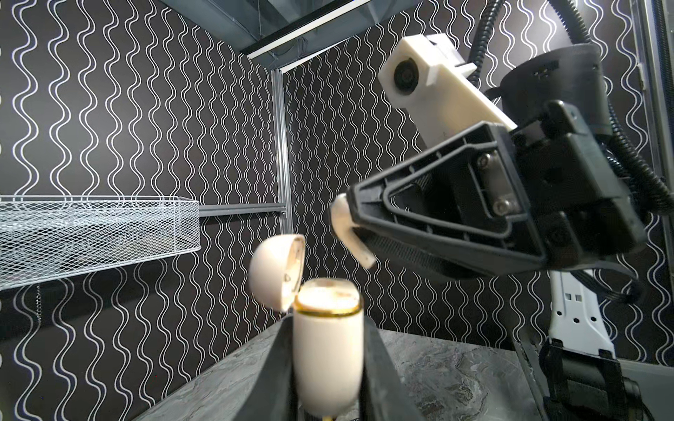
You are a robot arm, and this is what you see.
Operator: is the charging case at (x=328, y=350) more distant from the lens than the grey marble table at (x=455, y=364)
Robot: No
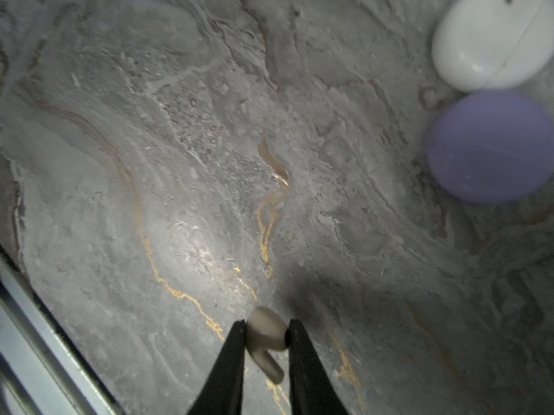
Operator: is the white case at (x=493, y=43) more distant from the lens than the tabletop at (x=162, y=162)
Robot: No
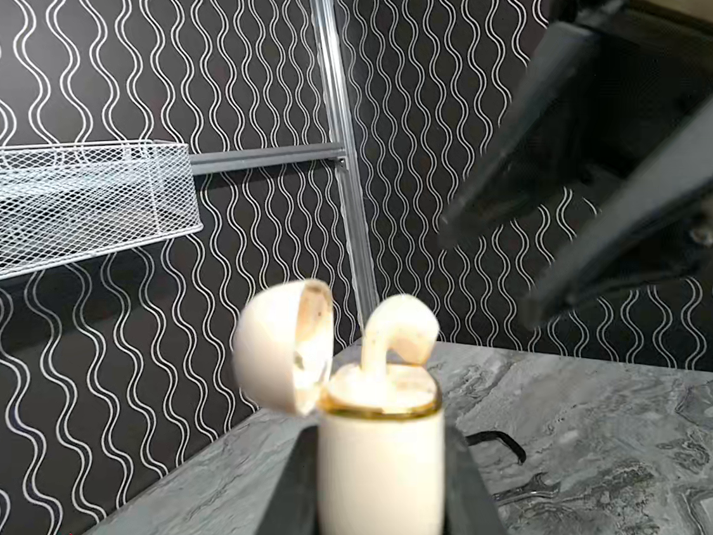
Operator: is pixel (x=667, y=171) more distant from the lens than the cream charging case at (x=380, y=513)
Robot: Yes
